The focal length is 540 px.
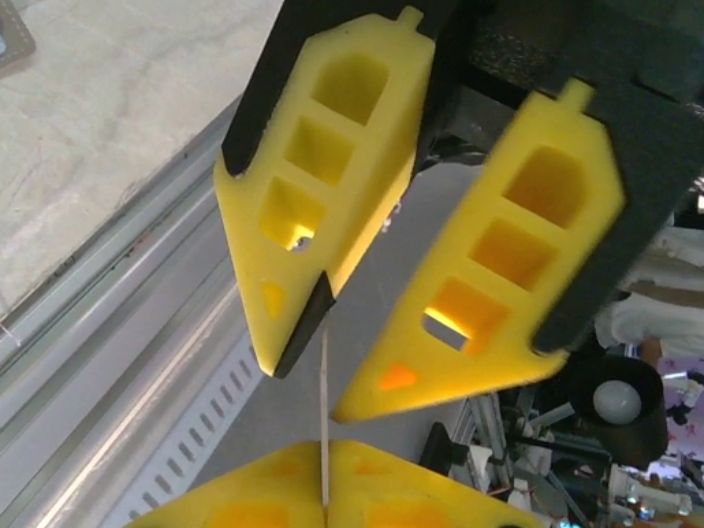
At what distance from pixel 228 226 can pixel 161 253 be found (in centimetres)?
21.5

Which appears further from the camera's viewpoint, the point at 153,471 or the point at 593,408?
the point at 593,408

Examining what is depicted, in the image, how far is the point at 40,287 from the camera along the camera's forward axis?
0.761ft

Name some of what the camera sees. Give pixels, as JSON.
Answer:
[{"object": "credit card", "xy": [326, 394]}]

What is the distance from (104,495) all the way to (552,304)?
0.27 meters

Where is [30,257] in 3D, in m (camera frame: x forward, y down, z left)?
(0.227, -0.003, 0.141)

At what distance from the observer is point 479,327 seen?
9.2 cm

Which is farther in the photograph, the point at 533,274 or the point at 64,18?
the point at 64,18

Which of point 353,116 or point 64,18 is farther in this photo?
point 64,18

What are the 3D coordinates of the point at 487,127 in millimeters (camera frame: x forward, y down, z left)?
(132, -33, -33)

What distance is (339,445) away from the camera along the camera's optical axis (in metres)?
0.09

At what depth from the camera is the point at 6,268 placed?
0.716ft

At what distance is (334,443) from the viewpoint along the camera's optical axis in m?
0.09

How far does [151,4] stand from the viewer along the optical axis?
0.887 ft

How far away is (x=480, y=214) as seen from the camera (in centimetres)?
8.2

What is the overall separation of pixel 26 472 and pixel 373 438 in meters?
0.34

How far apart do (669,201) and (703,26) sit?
0.03 m

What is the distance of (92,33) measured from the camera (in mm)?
244
